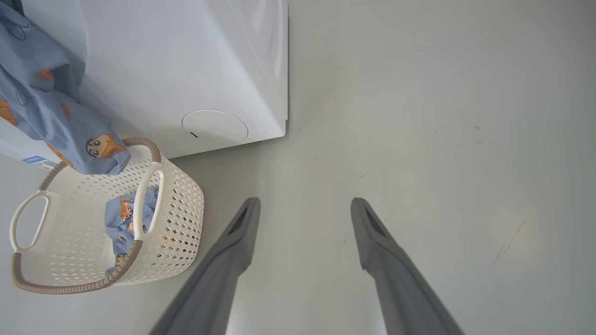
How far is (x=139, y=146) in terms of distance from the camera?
358mm

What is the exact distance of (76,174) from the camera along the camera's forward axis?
0.417 metres

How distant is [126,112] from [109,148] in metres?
0.061

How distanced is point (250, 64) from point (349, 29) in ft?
1.031

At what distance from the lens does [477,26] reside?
40.2cm

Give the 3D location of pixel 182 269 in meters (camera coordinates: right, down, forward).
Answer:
(-0.184, 0.168, 0.367)

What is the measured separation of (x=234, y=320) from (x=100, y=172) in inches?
11.82

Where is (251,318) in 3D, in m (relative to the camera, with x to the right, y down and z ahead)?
(-0.065, 0.228, 0.335)

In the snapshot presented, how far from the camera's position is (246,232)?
0.254ft

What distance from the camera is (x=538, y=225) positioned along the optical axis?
270 mm

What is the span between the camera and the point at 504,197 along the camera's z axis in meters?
0.294

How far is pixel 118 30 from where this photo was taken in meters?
0.226

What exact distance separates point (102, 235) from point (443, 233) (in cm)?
62.7

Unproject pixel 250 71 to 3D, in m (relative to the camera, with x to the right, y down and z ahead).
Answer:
(-0.059, -0.126, 0.300)

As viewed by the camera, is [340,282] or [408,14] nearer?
[340,282]

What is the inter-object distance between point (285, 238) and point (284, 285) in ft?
0.225

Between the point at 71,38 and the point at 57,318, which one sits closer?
the point at 71,38

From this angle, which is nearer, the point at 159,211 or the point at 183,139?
the point at 159,211

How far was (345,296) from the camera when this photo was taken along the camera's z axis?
30.9cm

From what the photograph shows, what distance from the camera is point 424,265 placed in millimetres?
294

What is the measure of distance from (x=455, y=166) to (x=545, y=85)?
7.80 inches

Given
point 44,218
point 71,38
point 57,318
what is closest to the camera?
point 71,38

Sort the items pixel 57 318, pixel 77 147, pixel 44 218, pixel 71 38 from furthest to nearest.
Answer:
pixel 57 318 → pixel 44 218 → pixel 77 147 → pixel 71 38
